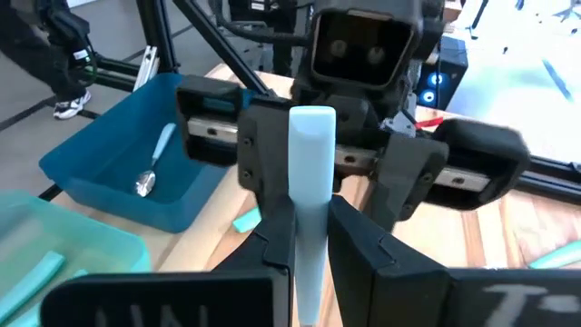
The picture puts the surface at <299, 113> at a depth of 0.08 m.
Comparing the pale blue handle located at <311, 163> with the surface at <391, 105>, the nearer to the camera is the pale blue handle located at <311, 163>.
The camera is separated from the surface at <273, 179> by 0.13 m.
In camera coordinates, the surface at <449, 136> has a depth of 0.15 m.
